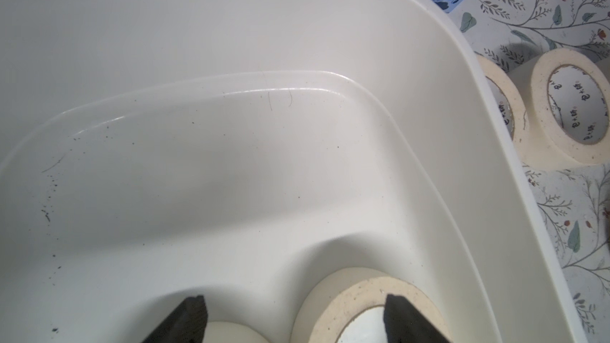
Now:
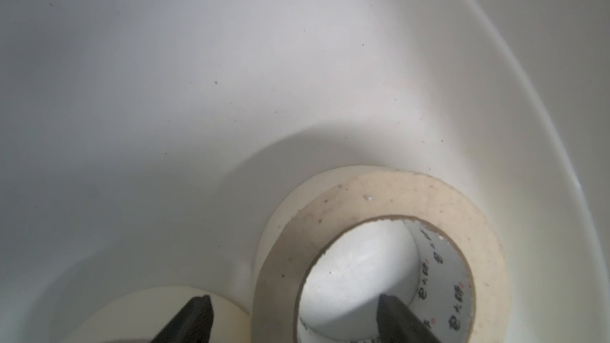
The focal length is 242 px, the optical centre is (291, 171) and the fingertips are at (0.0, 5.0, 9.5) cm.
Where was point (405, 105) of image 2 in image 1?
[402, 237]
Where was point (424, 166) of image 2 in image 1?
[410, 279]
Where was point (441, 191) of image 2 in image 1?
[421, 298]
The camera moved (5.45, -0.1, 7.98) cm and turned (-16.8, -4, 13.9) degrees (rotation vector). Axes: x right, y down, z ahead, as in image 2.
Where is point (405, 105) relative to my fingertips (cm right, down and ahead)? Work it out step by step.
Match in image 1: (402, 237)
Lens distortion: small, but non-square pixels can throw off triangulation
Depth by eye ≈ 13.1 cm
Right of the camera ≈ 6.2 cm
Down from the camera ≈ -3.4 cm
From the fingertips = (right, down, depth) − fingertips = (6.2, -3.4, 13.1) − (0.0, 5.0, 9.5) = (6.2, -8.4, 3.6) cm
Is that point where the fingertips would close? no
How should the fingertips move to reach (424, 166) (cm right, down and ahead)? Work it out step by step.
Match in image 1: (410, 279)
Lens distortion: small, but non-square pixels can throw off triangulation
Depth by eye ≈ 13.5 cm
Right of the camera = (x − centre x) × depth / focal length = (424 − 291) × 13.5 / 242 = 7.4 cm
Down from the camera = (y − centre y) × depth / focal length = (166 − 171) × 13.5 / 242 = -0.3 cm
From the fingertips = (right, down, depth) − fingertips = (7.4, -0.3, 13.5) − (0.0, 5.0, 9.5) = (7.4, -5.3, 4.0) cm
Is that point where the fingertips would close? no
